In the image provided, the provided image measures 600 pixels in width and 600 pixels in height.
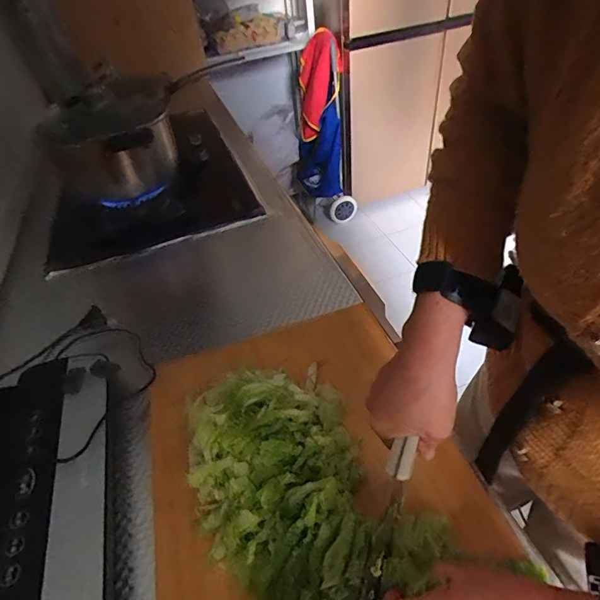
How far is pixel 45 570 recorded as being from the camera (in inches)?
14.97

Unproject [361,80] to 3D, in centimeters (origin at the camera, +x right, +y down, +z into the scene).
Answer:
(23.8, -85.0, 153.8)

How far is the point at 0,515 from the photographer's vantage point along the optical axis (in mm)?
394

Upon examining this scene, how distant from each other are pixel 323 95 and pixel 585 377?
1523 mm

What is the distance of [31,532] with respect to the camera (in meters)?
0.383

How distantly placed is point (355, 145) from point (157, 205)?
112.1 centimetres

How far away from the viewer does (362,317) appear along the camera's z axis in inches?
21.97

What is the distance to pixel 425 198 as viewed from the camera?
5.896 ft

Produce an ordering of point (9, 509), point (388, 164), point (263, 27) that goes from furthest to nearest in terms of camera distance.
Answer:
point (388, 164) → point (263, 27) → point (9, 509)

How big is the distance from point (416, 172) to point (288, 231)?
131.5 centimetres

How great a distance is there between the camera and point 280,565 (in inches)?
12.55

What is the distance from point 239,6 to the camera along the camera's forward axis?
1.405 m

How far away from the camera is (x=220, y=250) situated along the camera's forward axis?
0.808 meters

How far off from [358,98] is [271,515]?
63.05 inches

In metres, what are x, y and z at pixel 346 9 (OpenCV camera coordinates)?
(0.160, -0.988, 1.346)

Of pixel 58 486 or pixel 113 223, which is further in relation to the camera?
pixel 113 223

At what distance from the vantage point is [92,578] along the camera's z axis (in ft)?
1.280

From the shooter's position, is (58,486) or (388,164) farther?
(388,164)

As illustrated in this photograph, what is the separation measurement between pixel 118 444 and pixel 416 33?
1.618 metres

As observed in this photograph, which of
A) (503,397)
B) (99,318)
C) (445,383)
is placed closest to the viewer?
(445,383)

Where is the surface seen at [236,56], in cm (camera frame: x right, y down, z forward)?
(-23.7, -91.0, 148.0)

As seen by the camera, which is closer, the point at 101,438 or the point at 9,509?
the point at 9,509

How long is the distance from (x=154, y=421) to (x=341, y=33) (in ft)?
4.749
